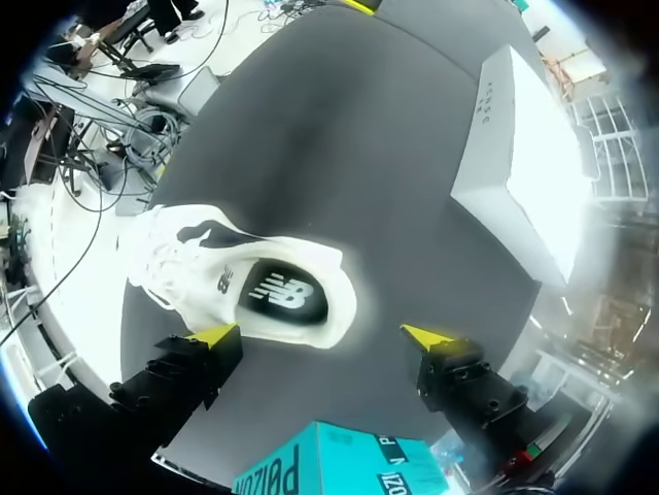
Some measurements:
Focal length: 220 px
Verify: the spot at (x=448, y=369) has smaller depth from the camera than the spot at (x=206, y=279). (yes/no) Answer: Yes.
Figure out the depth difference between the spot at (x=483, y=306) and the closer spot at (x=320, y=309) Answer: 73 millimeters.
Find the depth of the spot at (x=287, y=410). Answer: 269 millimeters.
